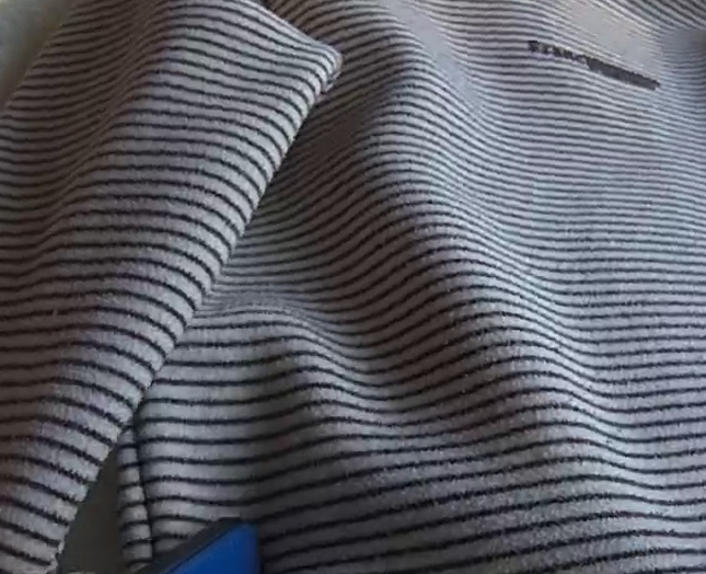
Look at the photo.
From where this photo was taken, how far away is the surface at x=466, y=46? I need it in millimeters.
approximately 257 millimeters
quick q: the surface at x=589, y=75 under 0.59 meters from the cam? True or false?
true
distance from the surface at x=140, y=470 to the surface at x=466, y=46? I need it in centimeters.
approximately 17.6 centimeters
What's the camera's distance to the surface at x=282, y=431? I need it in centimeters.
approximately 14.8 centimeters
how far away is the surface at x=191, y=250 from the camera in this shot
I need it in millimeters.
approximately 161 millimeters
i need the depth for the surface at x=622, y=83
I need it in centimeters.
approximately 27.6 centimeters
